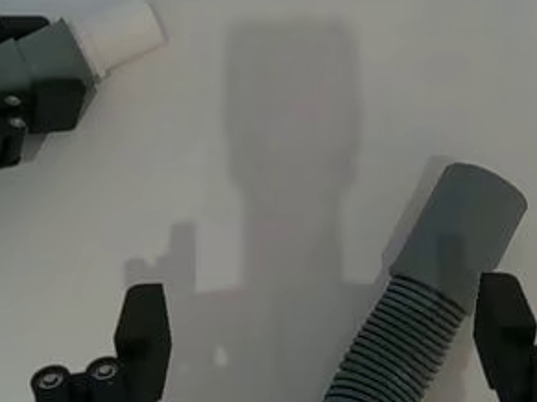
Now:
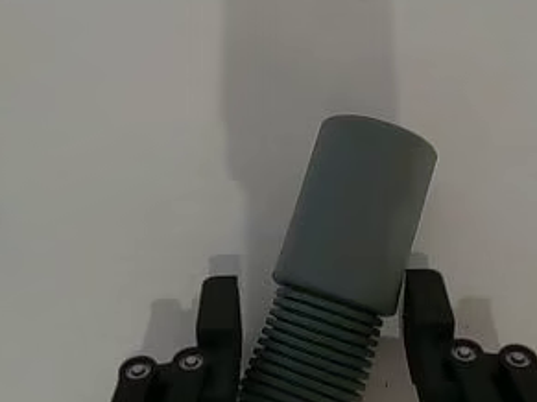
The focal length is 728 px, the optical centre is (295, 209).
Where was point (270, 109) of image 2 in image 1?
[388, 151]
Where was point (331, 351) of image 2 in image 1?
[438, 328]
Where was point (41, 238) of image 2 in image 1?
[205, 231]
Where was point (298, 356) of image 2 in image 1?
[414, 330]
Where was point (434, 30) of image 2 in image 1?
[515, 104]
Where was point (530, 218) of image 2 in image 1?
out of view
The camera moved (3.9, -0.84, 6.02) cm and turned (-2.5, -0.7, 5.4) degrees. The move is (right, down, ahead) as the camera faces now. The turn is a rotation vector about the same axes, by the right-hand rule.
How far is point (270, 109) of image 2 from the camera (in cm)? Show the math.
Match in image 1: (388, 151)
Lens distortion: small
Without the rotation = (388, 151) rotated by (2.5, 0.7, -5.4) degrees = (390, 110)
Shift in x = 390 − 270 = 120 px
Pixels from centre = 390 − 295 = 95 px
Depth = (focal length × move right − pixels from centre × move ahead) ÷ shift = (728 × 3.9 − 95 × 6.02) ÷ 120 = (2839.2 − 571.9) ÷ 120 = 2267.3 ÷ 120 = 18.9 cm
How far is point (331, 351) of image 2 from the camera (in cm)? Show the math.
Match in image 1: (438, 328)
Lens distortion: small
Without the rotation = (438, 328) rotated by (2.5, 0.7, -5.4) degrees = (455, 282)
Shift in x = 455 − 331 = 124 px
Pixels from centre = 455 − 295 = 160 px
Depth = (focal length × move right − pixels from centre × move ahead) ÷ shift = (728 × 3.9 − 160 × 6.02) ÷ 124 = (2839.2 − 963.2) ÷ 124 = 1876 ÷ 124 = 15.1 cm
